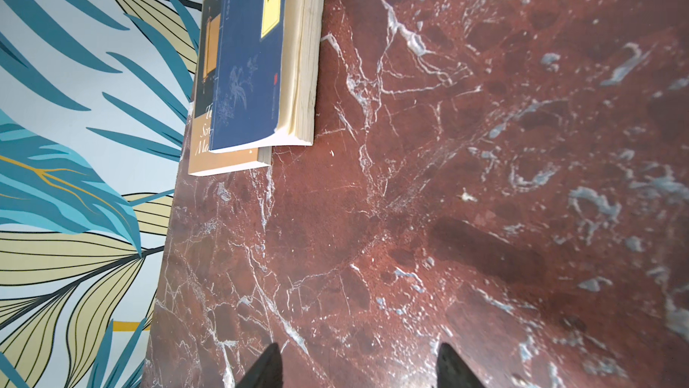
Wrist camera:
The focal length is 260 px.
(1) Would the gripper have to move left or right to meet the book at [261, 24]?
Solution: Left
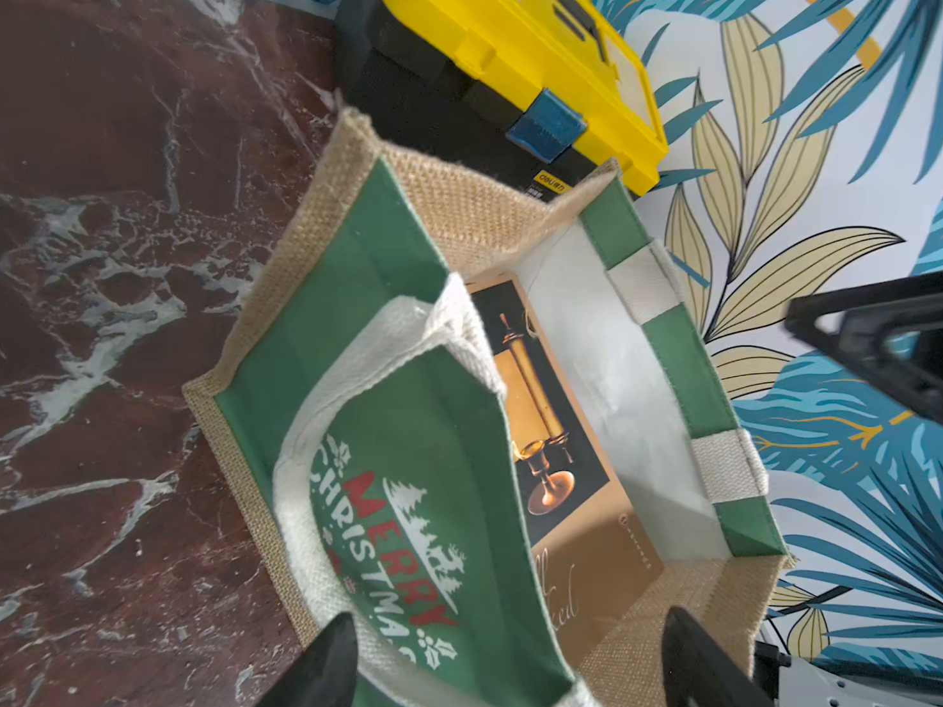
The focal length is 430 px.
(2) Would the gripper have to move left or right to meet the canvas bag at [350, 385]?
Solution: Left
